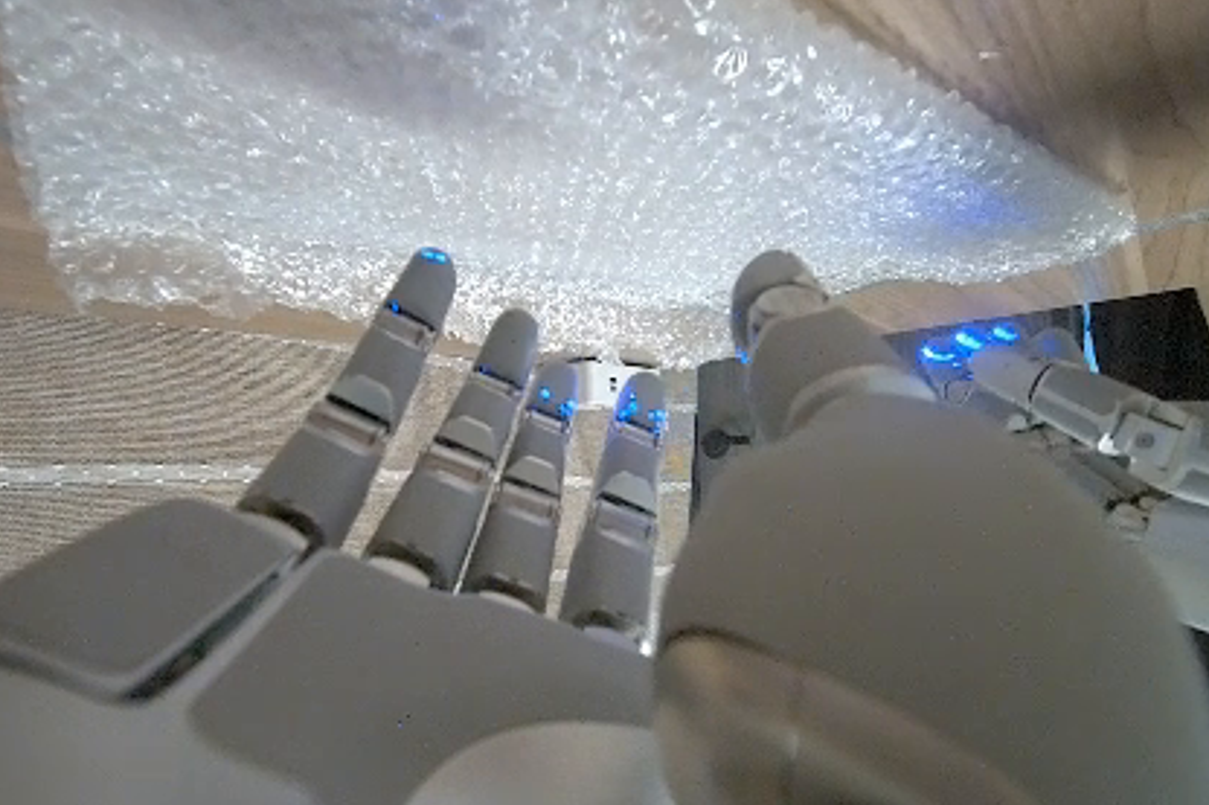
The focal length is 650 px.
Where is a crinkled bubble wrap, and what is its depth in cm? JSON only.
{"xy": [332, 82], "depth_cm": 16.5}
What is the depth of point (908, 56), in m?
0.17
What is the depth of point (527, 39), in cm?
15.6
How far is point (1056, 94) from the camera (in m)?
0.19
